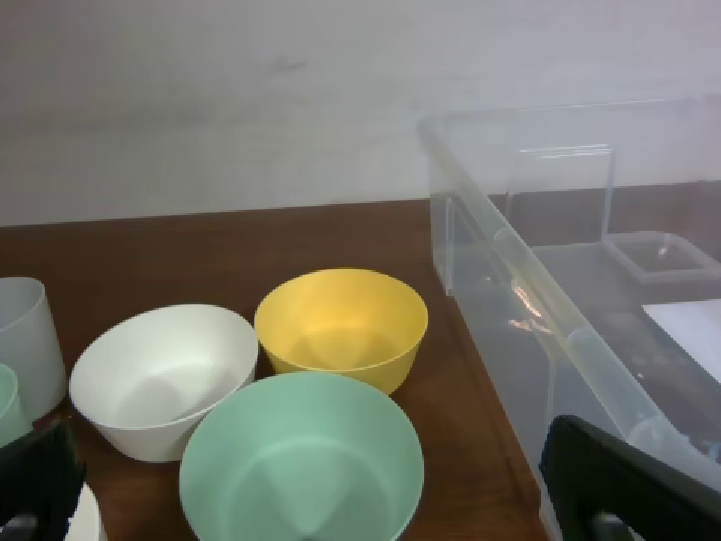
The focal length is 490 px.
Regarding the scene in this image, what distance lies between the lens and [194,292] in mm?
455

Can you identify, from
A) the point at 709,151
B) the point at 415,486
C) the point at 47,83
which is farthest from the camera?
the point at 47,83

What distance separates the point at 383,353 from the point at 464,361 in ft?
0.194

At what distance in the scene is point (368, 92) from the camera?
1.828 feet

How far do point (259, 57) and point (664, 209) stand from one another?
0.446 m

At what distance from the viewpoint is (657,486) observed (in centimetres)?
7.0

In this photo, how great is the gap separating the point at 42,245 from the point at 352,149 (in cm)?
38.8

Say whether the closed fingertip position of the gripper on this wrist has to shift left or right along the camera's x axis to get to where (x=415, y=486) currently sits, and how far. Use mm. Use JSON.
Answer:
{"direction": "right", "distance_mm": 35}

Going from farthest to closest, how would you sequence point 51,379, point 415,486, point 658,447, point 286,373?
1. point 51,379
2. point 286,373
3. point 415,486
4. point 658,447

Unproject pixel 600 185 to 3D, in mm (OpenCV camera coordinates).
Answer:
(228, -81, 487)

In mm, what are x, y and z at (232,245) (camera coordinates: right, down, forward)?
(-144, -28, 533)

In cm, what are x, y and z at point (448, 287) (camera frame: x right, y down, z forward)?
(7.6, 1.5, 43.8)

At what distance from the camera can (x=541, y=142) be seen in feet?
1.508

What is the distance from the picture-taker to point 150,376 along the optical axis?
346mm

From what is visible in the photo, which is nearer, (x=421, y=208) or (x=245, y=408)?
(x=245, y=408)

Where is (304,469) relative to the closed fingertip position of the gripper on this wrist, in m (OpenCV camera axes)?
(-0.024, 0.082, 0.186)

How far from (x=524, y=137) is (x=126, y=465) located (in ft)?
1.357

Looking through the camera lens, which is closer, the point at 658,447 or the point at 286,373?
the point at 658,447

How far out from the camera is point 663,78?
0.581m

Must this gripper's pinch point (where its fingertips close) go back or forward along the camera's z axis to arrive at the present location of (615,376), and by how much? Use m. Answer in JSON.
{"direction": "forward", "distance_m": 0.077}

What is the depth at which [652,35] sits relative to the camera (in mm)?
555

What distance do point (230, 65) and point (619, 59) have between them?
0.432 m

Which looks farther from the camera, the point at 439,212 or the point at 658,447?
the point at 439,212

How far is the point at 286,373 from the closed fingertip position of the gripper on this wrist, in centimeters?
19.2

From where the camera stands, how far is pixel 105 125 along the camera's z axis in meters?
0.546

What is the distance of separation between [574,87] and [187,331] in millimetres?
502

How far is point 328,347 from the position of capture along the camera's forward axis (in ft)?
1.246
